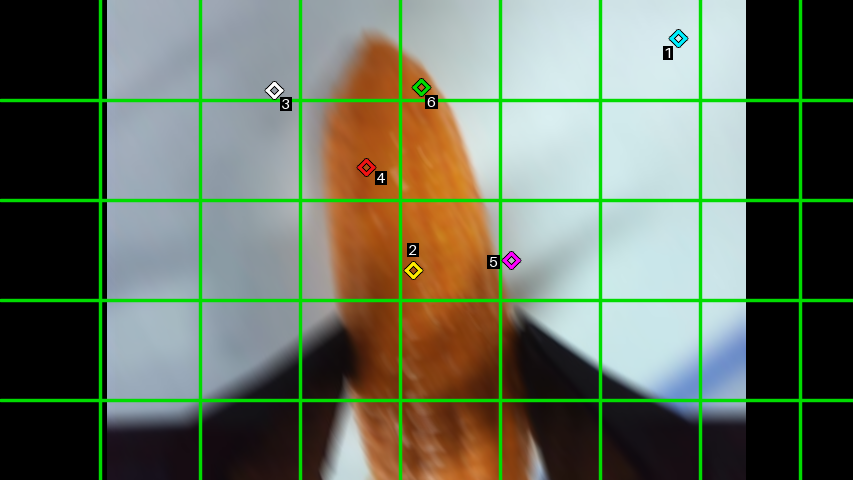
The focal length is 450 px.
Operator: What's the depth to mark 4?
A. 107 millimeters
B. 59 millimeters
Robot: A
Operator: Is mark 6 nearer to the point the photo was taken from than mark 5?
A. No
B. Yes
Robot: B
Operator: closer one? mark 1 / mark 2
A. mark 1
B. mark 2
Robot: B
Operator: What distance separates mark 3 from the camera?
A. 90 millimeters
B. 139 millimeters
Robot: B
